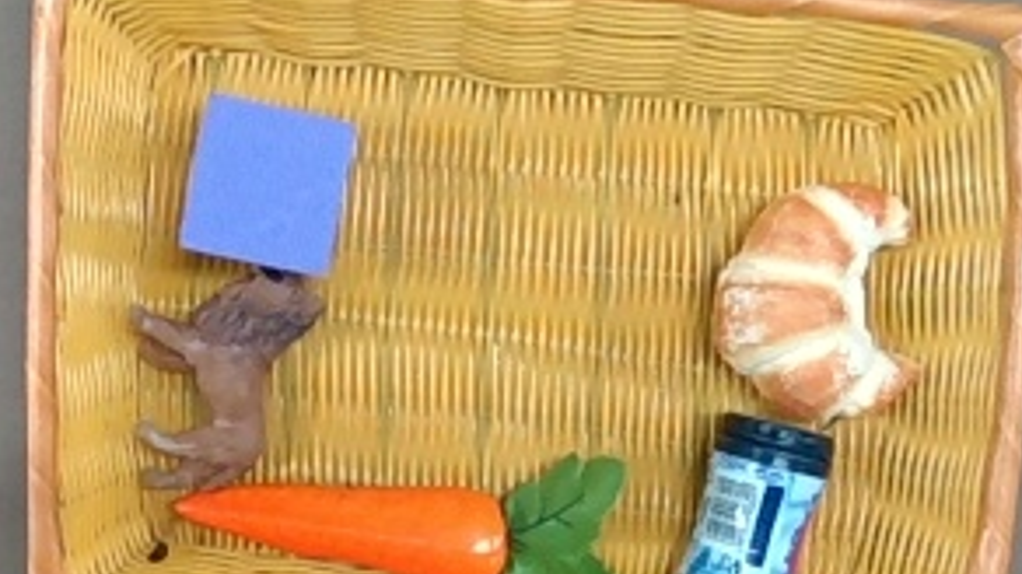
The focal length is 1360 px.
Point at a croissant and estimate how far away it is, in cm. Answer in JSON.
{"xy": [792, 288], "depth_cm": 54.8}
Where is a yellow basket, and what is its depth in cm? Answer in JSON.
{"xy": [575, 134], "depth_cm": 58.5}
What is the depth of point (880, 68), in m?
0.545
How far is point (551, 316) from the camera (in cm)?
59.5
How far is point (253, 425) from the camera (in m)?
0.581
